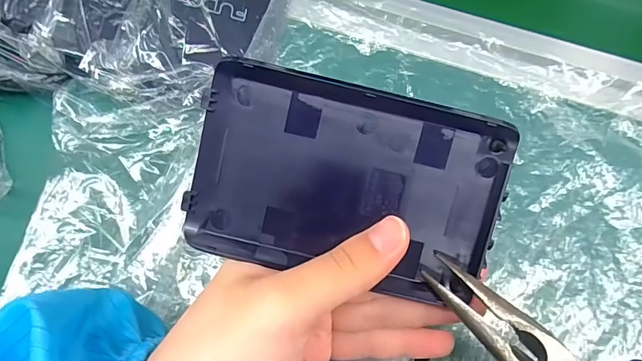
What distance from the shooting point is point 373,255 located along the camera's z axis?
0.498 ft

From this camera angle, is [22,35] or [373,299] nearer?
[373,299]

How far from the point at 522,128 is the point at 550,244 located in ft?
0.227

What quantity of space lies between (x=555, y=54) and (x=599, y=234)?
0.113 meters

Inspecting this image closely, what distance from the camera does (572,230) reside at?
0.795 ft

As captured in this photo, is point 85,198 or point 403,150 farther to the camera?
point 85,198

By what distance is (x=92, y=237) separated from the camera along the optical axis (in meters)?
0.235

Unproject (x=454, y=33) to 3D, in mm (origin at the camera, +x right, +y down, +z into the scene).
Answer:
(85, -94, 274)

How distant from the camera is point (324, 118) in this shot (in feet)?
0.512

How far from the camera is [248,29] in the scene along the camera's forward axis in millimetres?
260

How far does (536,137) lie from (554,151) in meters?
0.013

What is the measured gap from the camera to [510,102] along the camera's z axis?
0.259 m

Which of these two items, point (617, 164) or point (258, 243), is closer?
point (258, 243)

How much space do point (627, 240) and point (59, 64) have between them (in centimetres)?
32.8

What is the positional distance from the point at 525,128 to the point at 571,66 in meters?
0.054

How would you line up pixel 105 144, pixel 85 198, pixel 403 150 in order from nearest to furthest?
1. pixel 403 150
2. pixel 105 144
3. pixel 85 198

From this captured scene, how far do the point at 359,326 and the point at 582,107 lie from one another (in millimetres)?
194

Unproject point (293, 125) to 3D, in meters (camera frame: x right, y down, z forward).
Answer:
(-0.010, -0.020, 0.156)

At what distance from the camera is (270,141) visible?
15.7cm

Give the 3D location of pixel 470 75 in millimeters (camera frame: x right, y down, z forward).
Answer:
(92, -65, 265)

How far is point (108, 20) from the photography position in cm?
24.0

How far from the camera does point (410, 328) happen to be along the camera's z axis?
0.572 ft

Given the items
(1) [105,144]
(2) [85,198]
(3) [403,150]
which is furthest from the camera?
(2) [85,198]
